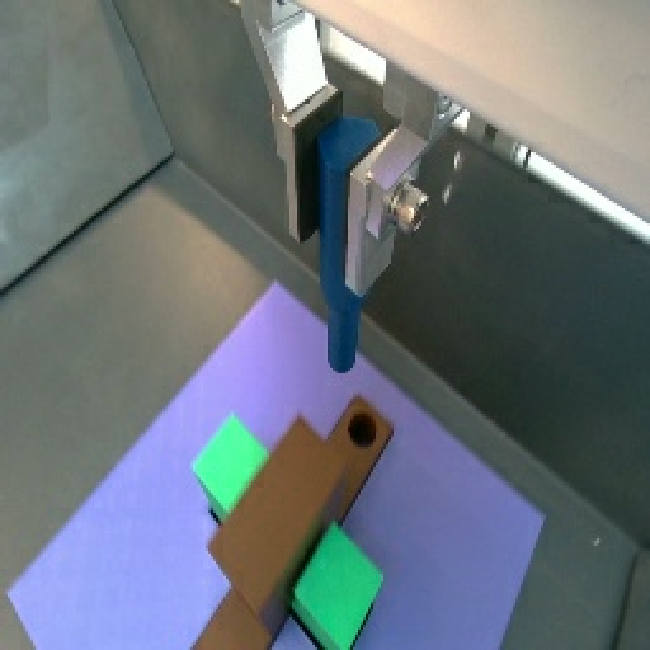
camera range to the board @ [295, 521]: 0.17 metres
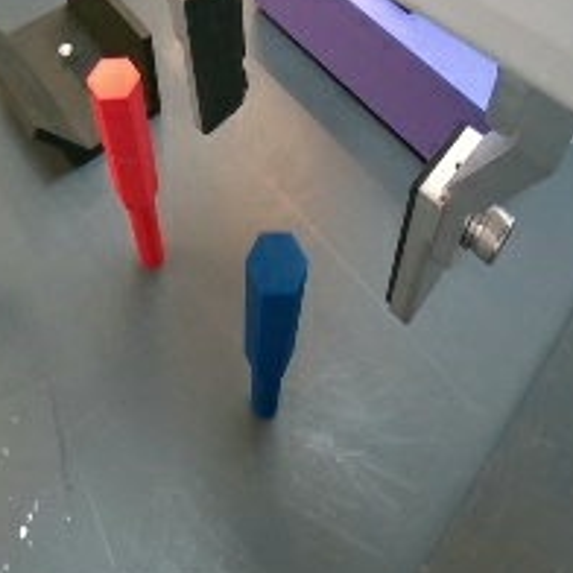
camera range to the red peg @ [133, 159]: 0.21 metres
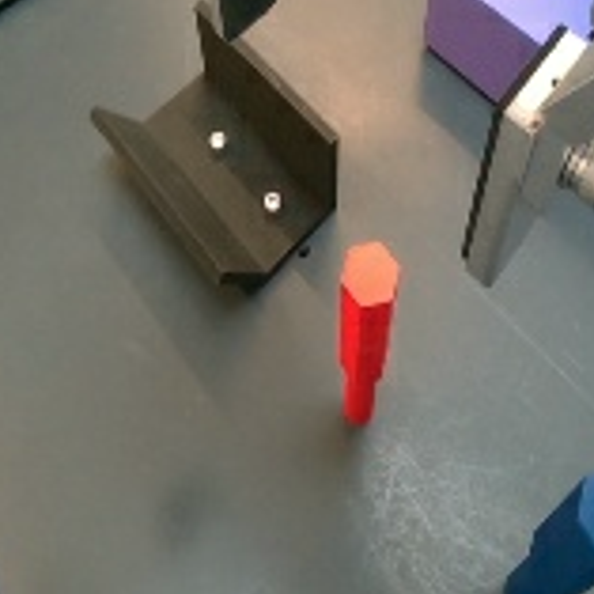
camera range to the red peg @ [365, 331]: 0.23 metres
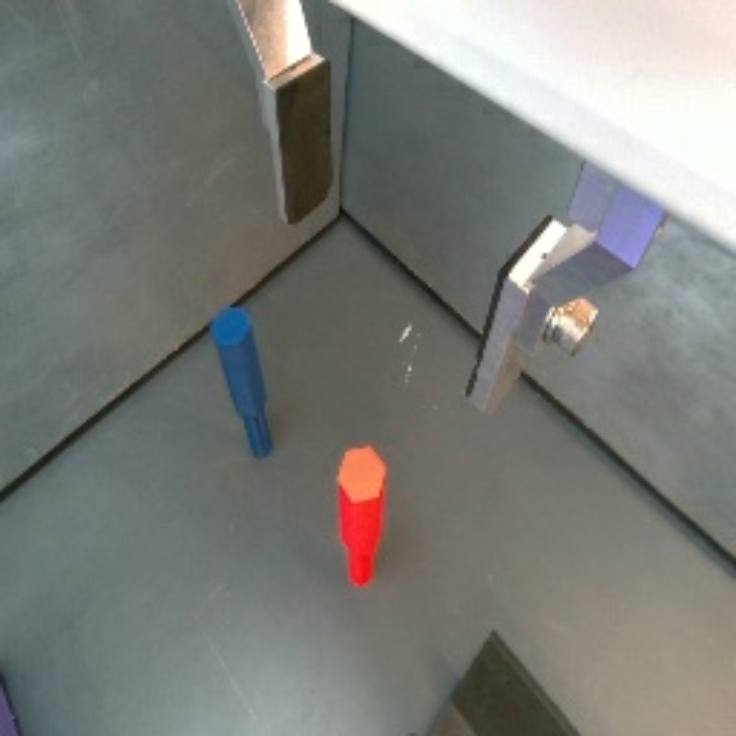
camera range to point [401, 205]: 0.41 metres
